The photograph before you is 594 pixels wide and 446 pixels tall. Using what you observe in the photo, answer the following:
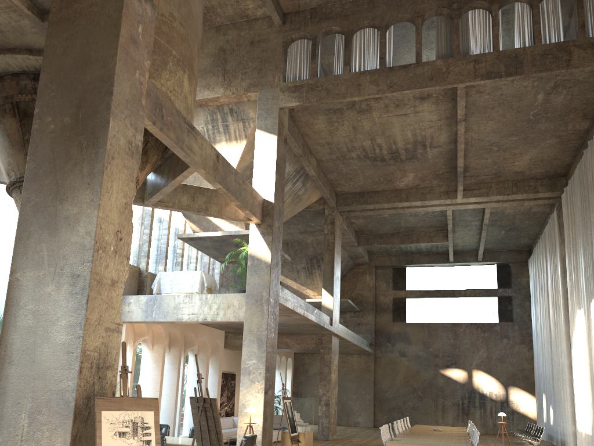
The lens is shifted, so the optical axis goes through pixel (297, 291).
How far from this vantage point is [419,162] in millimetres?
17038

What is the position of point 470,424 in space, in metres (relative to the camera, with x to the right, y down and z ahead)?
(4.94, 3.77, 14.50)

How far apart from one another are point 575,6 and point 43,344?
1286cm

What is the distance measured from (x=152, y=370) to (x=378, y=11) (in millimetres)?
11671

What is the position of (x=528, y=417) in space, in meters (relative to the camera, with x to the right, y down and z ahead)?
(11.37, 6.17, 25.01)

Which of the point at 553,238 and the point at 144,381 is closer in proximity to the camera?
the point at 553,238

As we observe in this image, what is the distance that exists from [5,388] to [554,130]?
15175mm

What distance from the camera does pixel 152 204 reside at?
37.9ft

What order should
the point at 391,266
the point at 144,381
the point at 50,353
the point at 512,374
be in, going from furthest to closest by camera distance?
the point at 144,381, the point at 391,266, the point at 512,374, the point at 50,353

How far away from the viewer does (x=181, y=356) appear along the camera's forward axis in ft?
57.1

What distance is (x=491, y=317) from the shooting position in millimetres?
53282

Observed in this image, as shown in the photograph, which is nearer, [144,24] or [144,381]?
[144,24]

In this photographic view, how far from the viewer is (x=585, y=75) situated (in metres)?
12.2

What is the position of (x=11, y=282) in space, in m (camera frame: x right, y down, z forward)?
(-3.14, -0.10, 5.61)

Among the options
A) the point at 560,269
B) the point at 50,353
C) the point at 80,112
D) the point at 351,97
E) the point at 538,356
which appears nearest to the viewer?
the point at 50,353

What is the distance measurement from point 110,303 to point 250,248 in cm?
707

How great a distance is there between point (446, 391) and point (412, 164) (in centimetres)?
1369

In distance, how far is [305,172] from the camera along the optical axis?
58.5 feet

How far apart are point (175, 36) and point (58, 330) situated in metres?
6.08

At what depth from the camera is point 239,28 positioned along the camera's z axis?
45.7ft

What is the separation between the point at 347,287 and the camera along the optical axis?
94.1ft

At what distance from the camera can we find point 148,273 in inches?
612

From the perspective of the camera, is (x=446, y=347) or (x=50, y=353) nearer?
(x=50, y=353)
